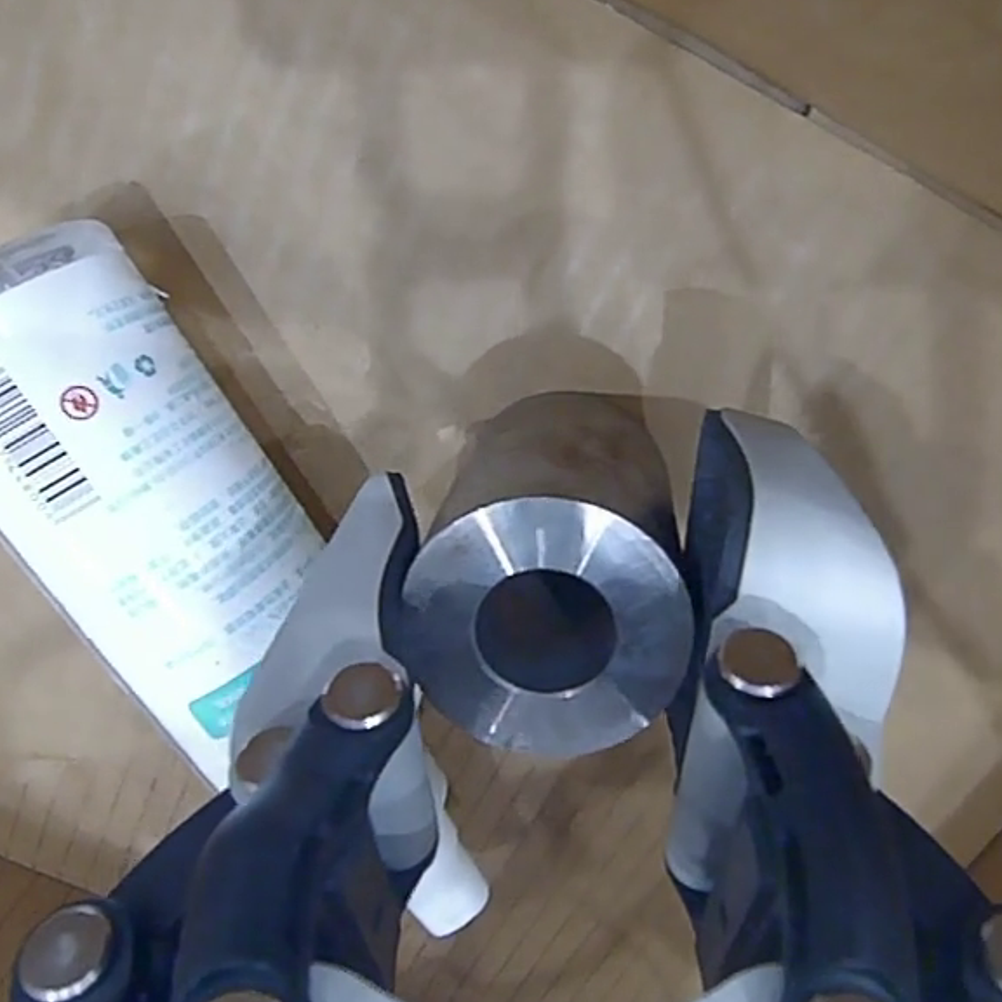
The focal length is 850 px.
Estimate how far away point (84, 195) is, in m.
0.14
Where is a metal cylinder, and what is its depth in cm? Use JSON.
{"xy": [548, 621], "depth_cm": 10.5}
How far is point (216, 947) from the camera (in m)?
0.06
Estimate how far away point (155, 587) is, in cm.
12.3
